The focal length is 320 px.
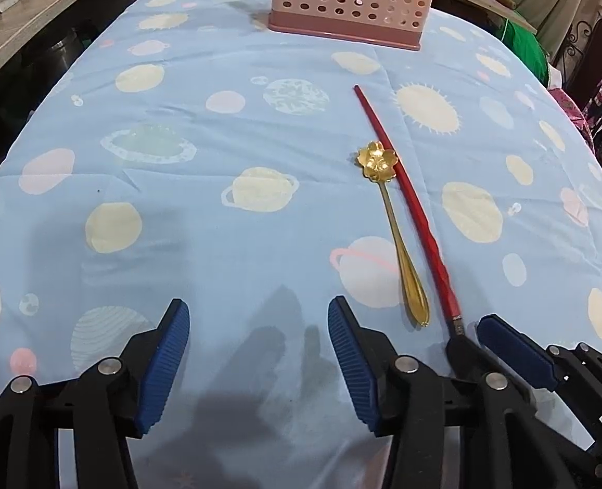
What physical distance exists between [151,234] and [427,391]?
151mm

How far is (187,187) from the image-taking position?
179 mm

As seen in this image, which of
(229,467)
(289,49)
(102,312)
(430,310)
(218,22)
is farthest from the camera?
(218,22)

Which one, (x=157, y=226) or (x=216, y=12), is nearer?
(x=157, y=226)

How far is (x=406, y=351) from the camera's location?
15.1cm

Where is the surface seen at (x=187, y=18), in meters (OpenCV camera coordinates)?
(-0.130, -0.273, 0.298)

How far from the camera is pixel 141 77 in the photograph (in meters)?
0.227

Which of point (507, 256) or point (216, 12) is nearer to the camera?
point (507, 256)

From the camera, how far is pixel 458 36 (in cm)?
38.6

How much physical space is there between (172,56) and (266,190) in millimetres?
186

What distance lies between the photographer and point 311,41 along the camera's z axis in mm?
290

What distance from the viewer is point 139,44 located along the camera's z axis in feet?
0.842

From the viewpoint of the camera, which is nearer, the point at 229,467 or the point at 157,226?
the point at 229,467

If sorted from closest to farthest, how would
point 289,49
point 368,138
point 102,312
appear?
point 102,312 < point 368,138 < point 289,49

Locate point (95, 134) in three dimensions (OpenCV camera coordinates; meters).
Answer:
(-0.149, -0.079, 0.188)

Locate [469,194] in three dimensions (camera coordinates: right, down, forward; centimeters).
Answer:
(12.5, -3.4, 21.0)

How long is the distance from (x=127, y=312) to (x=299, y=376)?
8.8 centimetres

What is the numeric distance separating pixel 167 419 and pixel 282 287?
0.085 m

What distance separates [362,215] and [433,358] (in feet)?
0.298

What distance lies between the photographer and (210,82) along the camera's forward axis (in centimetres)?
23.1

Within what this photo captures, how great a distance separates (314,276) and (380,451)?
0.316 ft

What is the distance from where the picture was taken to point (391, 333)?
15.4 cm

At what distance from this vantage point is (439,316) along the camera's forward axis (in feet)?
0.531
